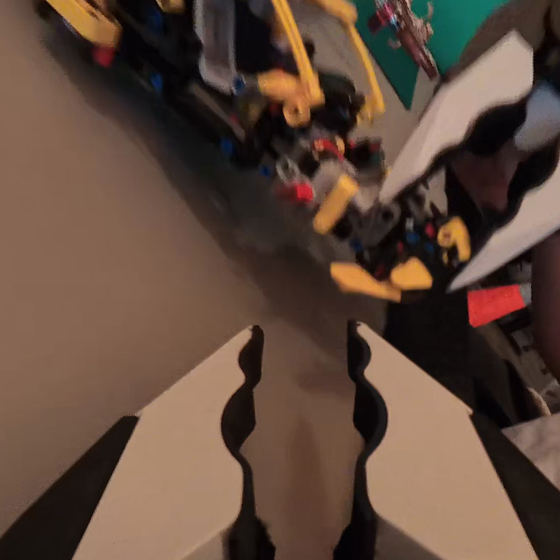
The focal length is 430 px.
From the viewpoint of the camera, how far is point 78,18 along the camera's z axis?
0.194 metres

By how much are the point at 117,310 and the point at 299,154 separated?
0.095m

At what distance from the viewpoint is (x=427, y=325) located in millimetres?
312

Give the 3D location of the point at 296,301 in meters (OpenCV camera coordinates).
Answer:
(0.011, 0.016, 0.246)

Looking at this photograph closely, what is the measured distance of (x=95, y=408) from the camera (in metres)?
0.137

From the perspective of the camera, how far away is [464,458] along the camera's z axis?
7.5cm

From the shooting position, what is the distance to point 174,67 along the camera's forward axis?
0.674 ft

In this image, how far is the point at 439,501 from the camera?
0.216ft

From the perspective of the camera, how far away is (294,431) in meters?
0.191

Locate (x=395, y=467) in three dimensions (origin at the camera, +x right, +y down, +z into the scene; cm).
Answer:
(2.2, 3.6, 7.4)

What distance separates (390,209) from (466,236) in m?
0.043

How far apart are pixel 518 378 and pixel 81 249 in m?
0.564

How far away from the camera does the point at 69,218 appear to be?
0.563ft

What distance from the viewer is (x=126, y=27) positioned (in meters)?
0.204

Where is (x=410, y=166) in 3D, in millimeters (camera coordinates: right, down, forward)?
(58, -46, 201)
